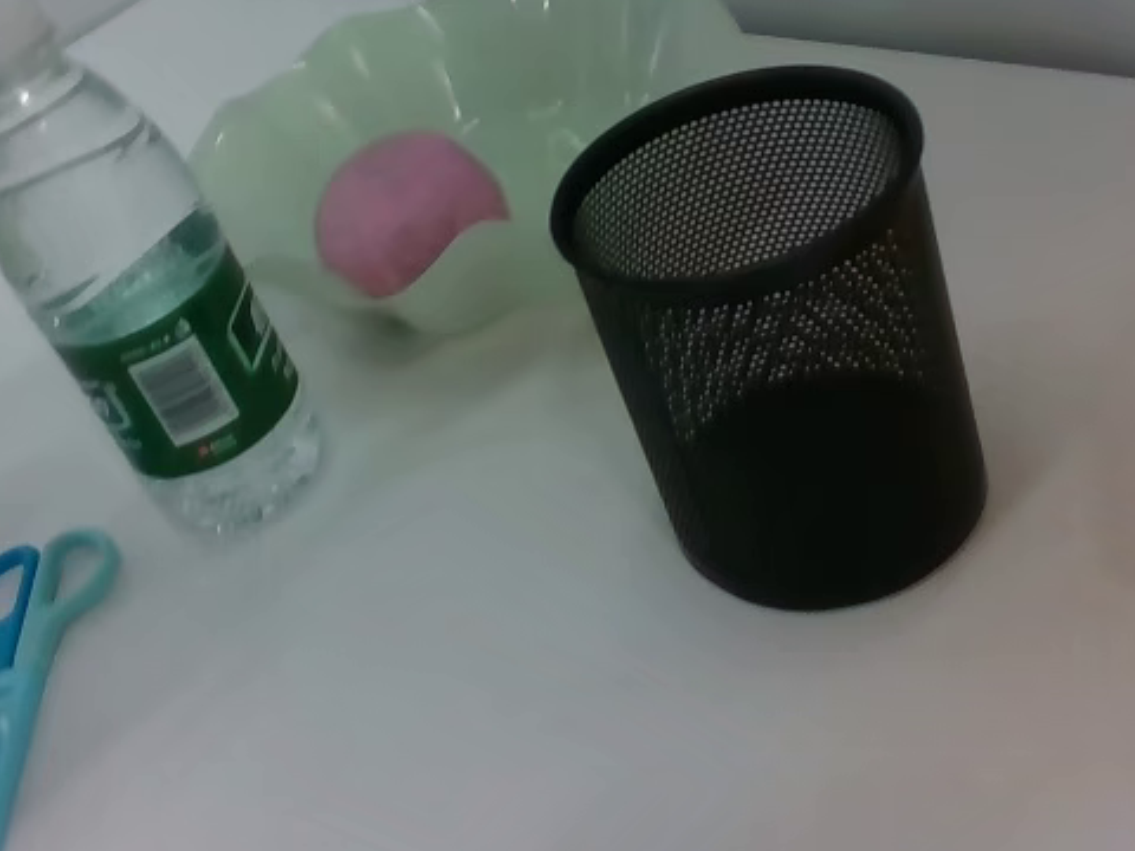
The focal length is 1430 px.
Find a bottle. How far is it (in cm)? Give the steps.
Pixel: (105, 237)
Edges: (20, 295), (200, 199)
Size in pixels = √((200 − 20)² + (295 − 199)²) = 204 px
Physical size ≈ 5.6 cm
Depth = focal length × physical size ÷ size in pixels = 1430 × 5.6 ÷ 204 = 39.3 cm
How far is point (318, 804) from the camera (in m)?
0.35
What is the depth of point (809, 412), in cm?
30.7
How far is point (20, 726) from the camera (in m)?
0.40
